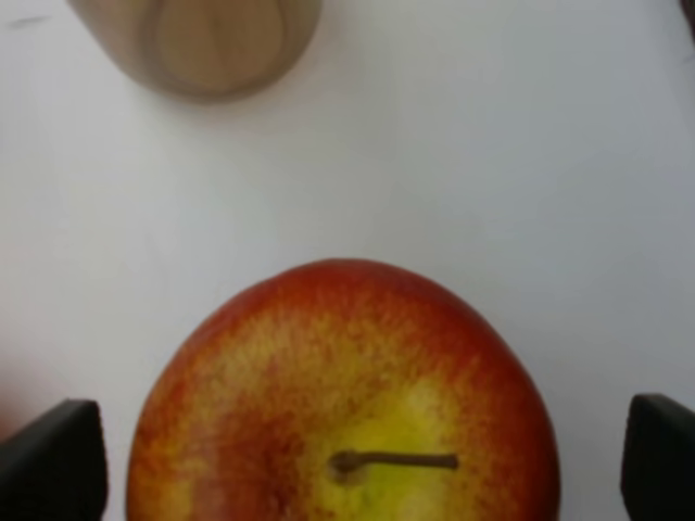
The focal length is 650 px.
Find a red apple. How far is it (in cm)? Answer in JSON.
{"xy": [342, 403], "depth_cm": 10.4}
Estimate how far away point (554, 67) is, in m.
0.187
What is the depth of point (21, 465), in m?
0.088
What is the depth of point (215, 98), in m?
0.181
